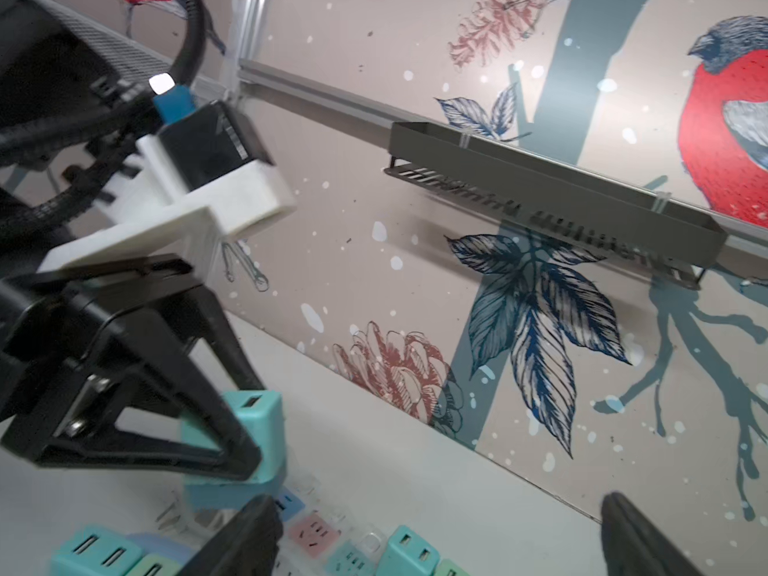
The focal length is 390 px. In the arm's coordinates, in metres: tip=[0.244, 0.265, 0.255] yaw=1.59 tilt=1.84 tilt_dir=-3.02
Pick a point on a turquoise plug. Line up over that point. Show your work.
Turquoise plug: pixel (263, 425)
Going straight down, the gripper lands: below the image
Offset right in the image ≈ -0.065 m
Offset up in the image ≈ 0.083 m
Image right, in the arm's axes = (cos(yaw), sin(yaw)) = (cos(1.59), sin(1.59)) = (-0.019, 1.000)
Image up, in the arm's axes = (-sin(yaw), cos(yaw)) = (-1.000, -0.019)
Move = offset right × image right + offset up × image up = -0.065 × (-0.019, 1.000) + 0.083 × (-1.000, -0.019) = (-0.082, -0.067) m
Target = tip + move = (0.244, 0.265) + (-0.082, -0.067) = (0.162, 0.198) m
Distance to move = √((-0.082)² + (-0.067)²) = 0.106 m
Lined up already (within 0.02 m)? 0.106 ≥ 0.02, so no
